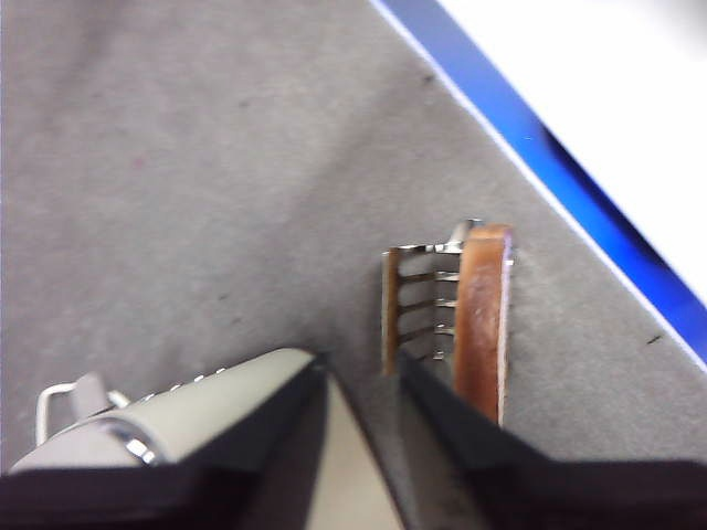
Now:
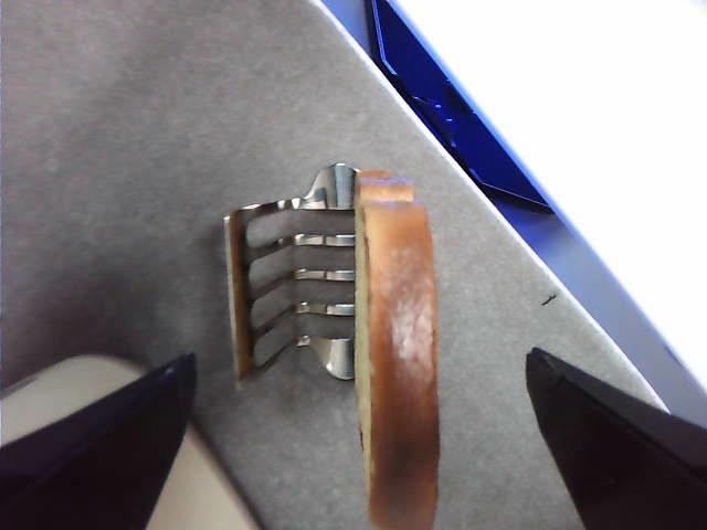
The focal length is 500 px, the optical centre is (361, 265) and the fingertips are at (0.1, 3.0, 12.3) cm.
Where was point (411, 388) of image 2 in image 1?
[479, 352]
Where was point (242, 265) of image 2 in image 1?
[394, 288]
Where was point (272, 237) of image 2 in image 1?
[419, 271]
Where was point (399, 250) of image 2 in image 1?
[480, 267]
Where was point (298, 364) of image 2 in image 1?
[434, 374]
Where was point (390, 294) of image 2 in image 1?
[470, 293]
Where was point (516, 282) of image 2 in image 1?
[623, 321]
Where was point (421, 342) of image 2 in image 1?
[488, 324]
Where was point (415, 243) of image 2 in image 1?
[491, 263]
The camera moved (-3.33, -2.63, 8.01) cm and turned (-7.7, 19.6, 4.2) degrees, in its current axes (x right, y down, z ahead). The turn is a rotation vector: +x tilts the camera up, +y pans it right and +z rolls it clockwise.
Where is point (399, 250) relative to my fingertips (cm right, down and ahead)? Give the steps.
Same point in image 1: (480, 267)
Lens distortion: small
Corrected for the turn = (480, 267) rotated by (7.7, -19.6, -4.2) degrees = (304, 197)
Parallax in x = 304 - 399 = -95 px
Pixels from centre = 304 - 361 = -57 px
Depth = (focal length * move right - pixels from centre * move ahead) / parallax = (500 * (-3.33) - (-57) * 8.01) / (-95) = (-1665 - (-456.57)) / (-95) = -1208.43 / (-95) = 12.7 cm
Right of the camera = (x - centre x) * depth / focal length = (399 - 361) * 12.7 / 500 = 1.0 cm
Down from the camera = (y - centre y) * depth / focal length = (250 - 265) * 12.7 / 500 = -0.4 cm
From the fingertips = (right, down, depth) - fingertips = (1.0, -0.4, 12.7) - (0.1, 3.0, 12.3) = (0.9, -3.4, 0.4) cm
Between the fingers? no
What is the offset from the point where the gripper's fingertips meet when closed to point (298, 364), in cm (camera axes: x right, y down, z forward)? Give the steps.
Same point in image 1: (434, 374)
Lens distortion: small
Corrected for the turn = (434, 374) rotated by (7.7, -19.6, -4.2) degrees = (267, 306)
Parallax in y = 306 - 364 = -58 px
Pixels from centre = 306 - 265 = 41 px
Depth = (focal length * move down - pixels from centre * move ahead) / parallax = (500 * (-2.63) - 41 * 8.01) / (-58) = (-1315 - 328.41) / (-58) = -1643.41 / (-58) = 28.3 cm
Right of the camera = (x - centre x) * depth / focal length = (298 - 361) * 28.3 / 500 = -3.6 cm
Down from the camera = (y - centre y) * depth / focal length = (364 - 265) * 28.3 / 500 = 5.6 cm
From the fingertips = (right, down, depth) - fingertips = (-3.6, 5.6, 28.3) - (0.1, 3.0, 12.3) = (-3.7, 2.6, 16.0) cm
Between the fingers? no
